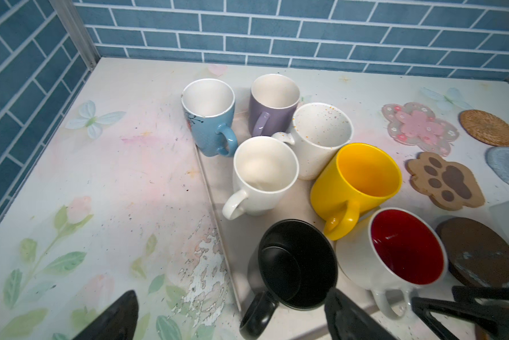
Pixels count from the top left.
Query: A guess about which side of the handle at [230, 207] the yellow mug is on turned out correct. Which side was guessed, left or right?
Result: right
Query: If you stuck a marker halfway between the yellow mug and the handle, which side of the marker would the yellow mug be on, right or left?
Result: right
